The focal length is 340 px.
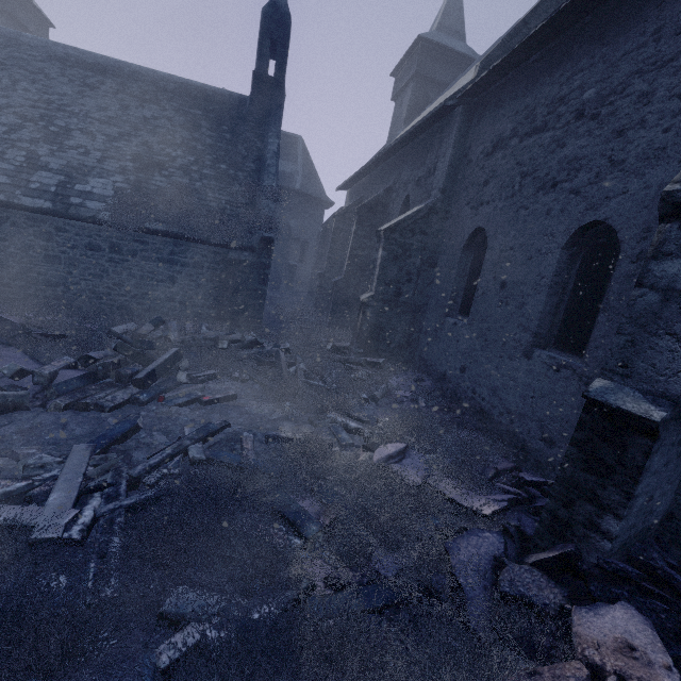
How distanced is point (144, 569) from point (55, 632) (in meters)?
0.61

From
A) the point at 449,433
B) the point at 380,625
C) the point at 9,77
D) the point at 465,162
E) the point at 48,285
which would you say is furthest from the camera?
the point at 9,77

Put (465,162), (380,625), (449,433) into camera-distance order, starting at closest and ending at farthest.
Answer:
1. (380,625)
2. (449,433)
3. (465,162)

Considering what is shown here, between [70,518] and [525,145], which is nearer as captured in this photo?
[70,518]

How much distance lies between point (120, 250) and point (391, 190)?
916 cm

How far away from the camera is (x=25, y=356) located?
20.0ft

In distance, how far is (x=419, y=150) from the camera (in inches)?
411

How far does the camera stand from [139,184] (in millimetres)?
10461

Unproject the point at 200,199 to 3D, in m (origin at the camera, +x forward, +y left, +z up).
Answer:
(10.82, 4.45, 4.48)

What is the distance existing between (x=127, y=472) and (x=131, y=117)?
1339 centimetres

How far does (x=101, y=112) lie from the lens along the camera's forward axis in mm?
11742

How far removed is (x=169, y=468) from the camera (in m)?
4.13

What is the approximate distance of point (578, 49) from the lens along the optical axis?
5.46 m

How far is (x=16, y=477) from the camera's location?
3693mm

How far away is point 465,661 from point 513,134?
811cm

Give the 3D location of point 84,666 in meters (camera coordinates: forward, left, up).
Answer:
(2.15, 1.62, -2.06)

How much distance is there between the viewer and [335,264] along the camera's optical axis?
677 inches

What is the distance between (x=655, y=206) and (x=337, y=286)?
9939 mm

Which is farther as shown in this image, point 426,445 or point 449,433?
point 449,433

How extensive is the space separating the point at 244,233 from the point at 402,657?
34.2ft

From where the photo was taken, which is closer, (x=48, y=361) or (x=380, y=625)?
(x=380, y=625)

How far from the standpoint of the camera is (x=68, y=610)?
2.43 meters

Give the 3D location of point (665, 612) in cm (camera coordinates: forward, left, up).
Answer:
(271, -258, -216)
